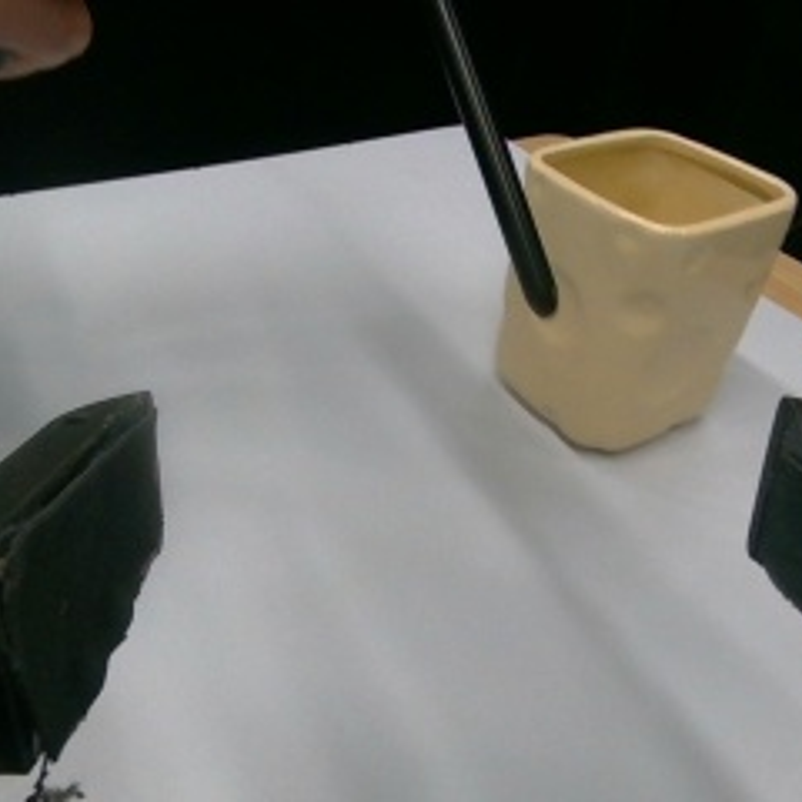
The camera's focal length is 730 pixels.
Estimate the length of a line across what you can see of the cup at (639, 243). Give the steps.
True size ≈ 13.7 cm
Edges: (570, 439), (678, 137)
Size in the image = sqrt((678 - 570)^2 + (439 - 137)^2) = 321 px
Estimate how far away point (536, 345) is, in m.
0.310
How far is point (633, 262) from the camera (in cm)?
25.0
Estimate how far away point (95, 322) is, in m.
0.378
